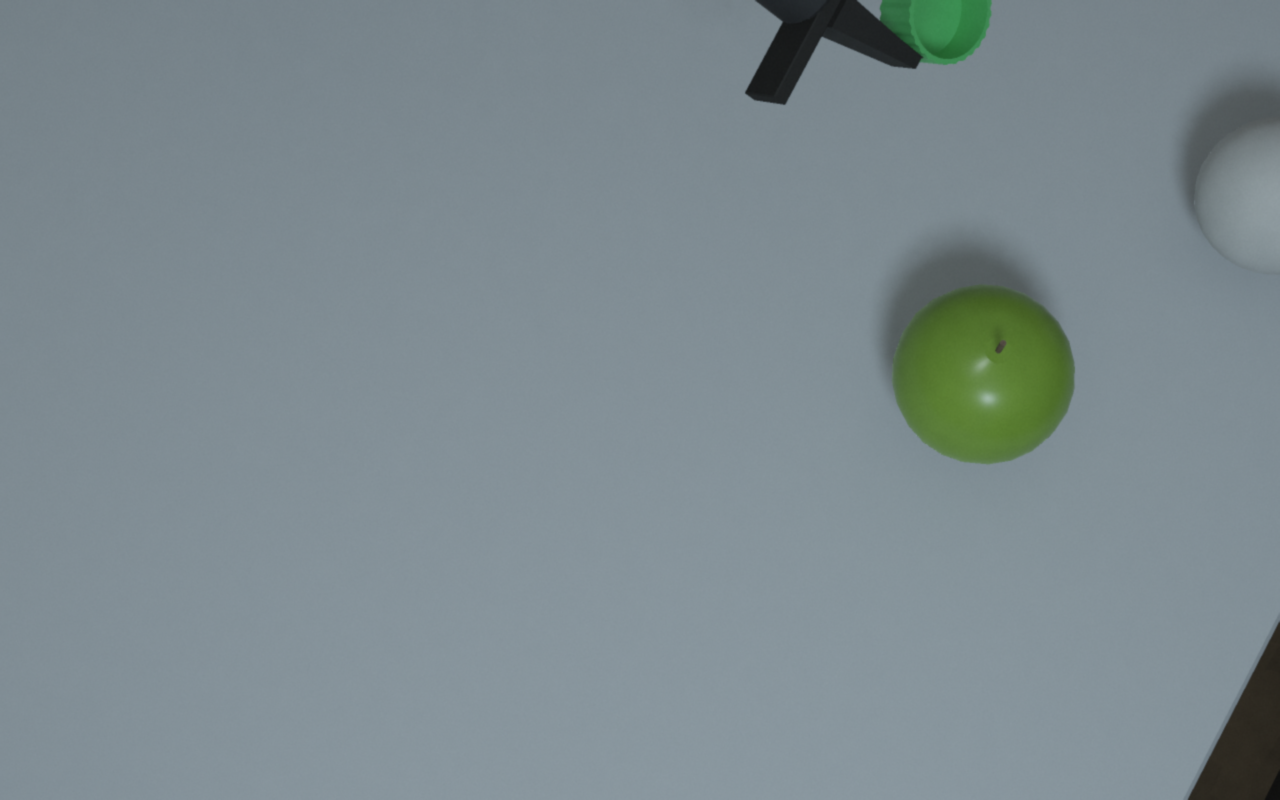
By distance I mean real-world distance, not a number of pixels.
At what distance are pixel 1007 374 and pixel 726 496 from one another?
132mm

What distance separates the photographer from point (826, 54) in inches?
31.76

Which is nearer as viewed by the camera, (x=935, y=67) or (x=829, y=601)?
(x=829, y=601)

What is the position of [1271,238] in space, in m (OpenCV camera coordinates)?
(0.260, -0.067, 0.727)

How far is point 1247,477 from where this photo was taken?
75.3cm

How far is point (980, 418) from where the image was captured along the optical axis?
69.9cm

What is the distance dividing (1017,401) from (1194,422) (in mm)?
110

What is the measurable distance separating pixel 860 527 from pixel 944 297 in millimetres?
104

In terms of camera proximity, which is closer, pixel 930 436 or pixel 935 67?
pixel 930 436

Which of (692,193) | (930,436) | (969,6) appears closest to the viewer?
(969,6)

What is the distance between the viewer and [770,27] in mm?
810

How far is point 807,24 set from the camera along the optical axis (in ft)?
2.052

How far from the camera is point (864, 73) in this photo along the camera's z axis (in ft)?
2.638

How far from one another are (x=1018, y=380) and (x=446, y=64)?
300 millimetres

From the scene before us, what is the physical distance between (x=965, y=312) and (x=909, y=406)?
1.75 inches

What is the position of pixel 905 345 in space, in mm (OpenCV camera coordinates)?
(108, -22, 720)

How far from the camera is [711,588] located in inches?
29.22

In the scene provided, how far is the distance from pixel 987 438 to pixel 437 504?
0.232m

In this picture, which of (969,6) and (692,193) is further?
(692,193)

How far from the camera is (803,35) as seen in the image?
0.624 metres

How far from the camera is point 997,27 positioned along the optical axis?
31.87 inches

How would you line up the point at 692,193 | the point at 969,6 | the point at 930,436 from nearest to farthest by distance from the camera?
the point at 969,6
the point at 930,436
the point at 692,193

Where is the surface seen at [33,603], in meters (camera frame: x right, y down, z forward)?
(-0.255, 0.086, 0.743)
